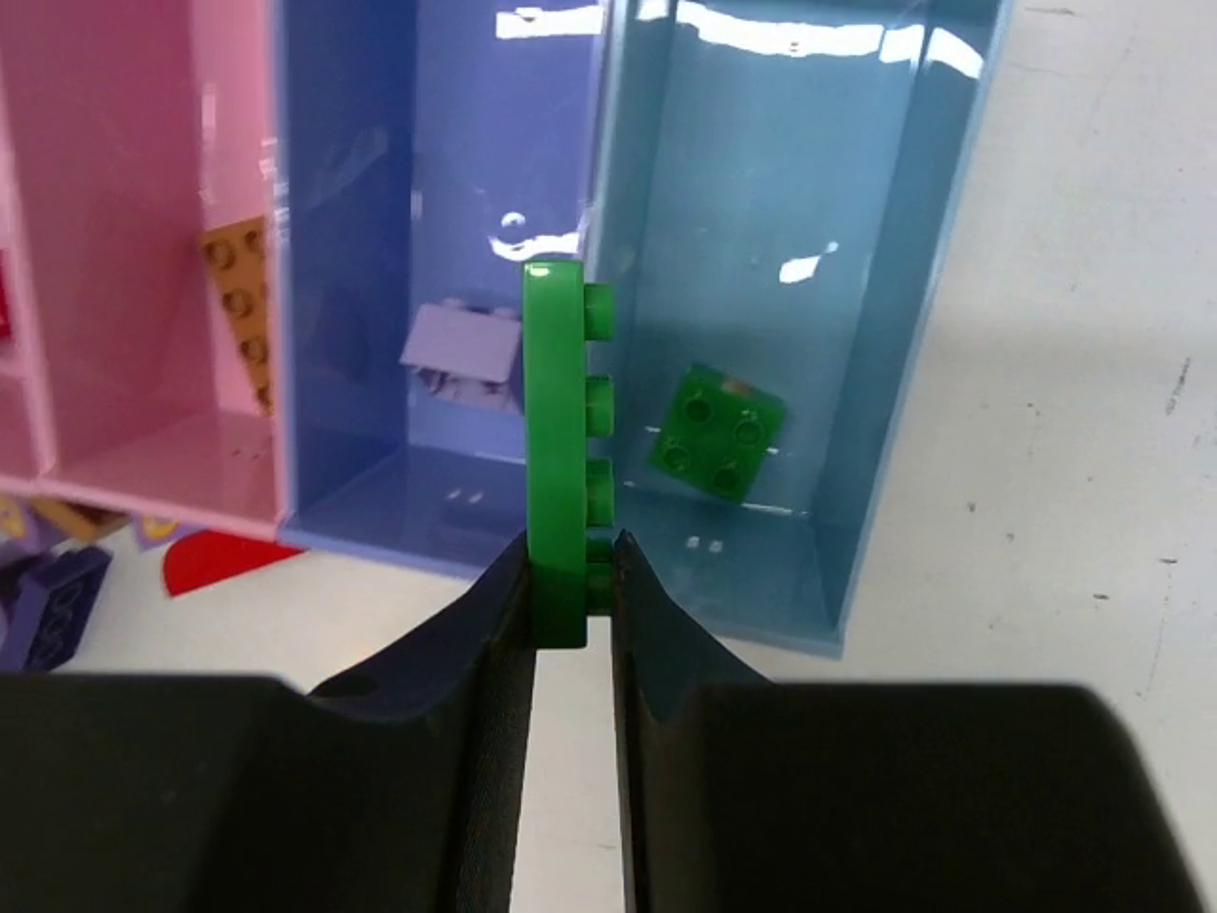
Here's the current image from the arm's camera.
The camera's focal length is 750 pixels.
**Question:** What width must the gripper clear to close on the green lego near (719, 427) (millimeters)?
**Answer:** 33 mm

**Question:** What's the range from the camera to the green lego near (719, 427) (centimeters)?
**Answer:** 23.3 cm

